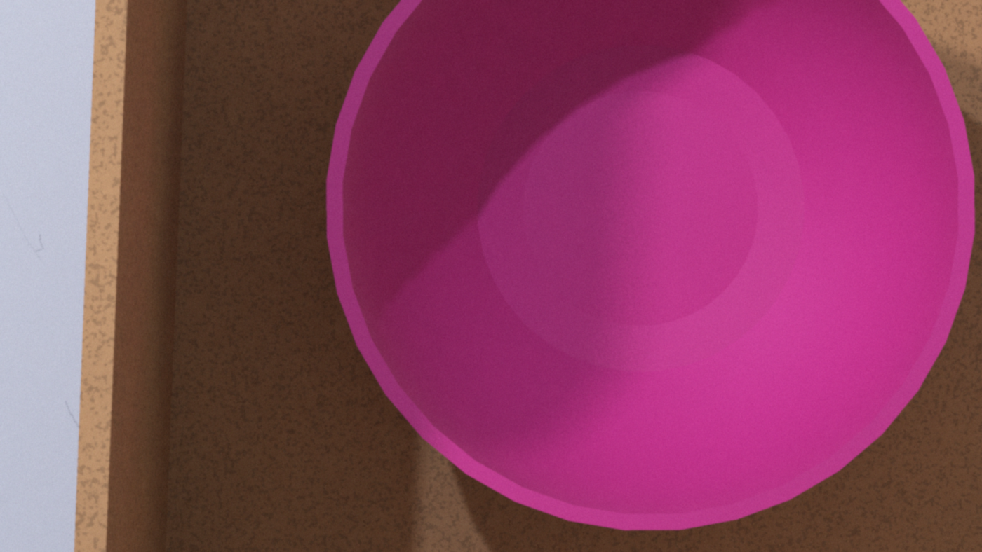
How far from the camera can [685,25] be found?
2.365 feet

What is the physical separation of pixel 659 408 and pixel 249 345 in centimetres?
8.2

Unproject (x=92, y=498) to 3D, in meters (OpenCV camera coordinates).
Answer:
(-0.066, 0.037, 0.614)

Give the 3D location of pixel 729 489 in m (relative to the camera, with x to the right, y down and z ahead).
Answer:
(0.045, 0.040, 0.692)

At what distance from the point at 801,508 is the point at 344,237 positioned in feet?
0.376

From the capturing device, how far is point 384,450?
731 mm

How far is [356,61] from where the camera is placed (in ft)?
2.395

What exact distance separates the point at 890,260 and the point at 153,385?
0.143m

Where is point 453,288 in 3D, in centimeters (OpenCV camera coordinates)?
(-0.7, 0.2, 71.9)

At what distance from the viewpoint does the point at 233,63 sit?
0.730 metres

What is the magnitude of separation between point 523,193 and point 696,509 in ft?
0.264

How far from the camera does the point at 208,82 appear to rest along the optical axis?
0.730 metres

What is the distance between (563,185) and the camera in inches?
28.60

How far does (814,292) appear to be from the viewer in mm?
721

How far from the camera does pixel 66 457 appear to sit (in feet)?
2.408

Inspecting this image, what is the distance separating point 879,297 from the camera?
707 mm

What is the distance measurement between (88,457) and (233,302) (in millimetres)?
120

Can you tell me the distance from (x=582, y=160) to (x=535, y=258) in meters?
0.021
